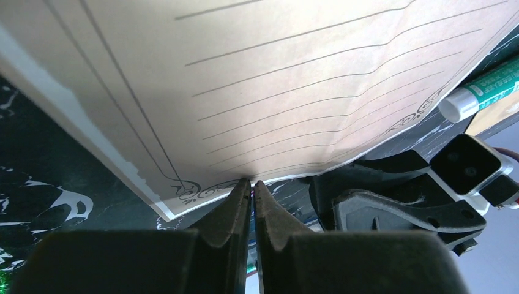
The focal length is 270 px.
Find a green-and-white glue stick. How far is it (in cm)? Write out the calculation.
Position in the image: (483, 91)
Opposite edges: (476, 78), (490, 104)
Size in the image = √((490 - 476)² + (104 - 78)²) = 30 px
Physical size ≈ 1.9 cm
Distance = focal length × physical size / size in the image = 270 × 1.9 / 30 = 17.1 cm
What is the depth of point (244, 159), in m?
0.12
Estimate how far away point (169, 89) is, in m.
0.07
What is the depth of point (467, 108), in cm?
16.5
